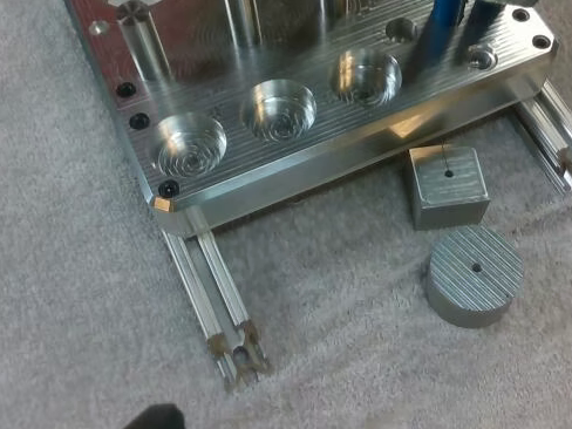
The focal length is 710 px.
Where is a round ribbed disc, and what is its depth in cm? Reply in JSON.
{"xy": [475, 280], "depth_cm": 37.5}
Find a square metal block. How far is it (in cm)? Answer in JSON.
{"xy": [448, 189], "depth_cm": 39.8}
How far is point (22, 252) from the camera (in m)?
0.41
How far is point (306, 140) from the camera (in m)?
0.38
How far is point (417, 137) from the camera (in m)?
0.41
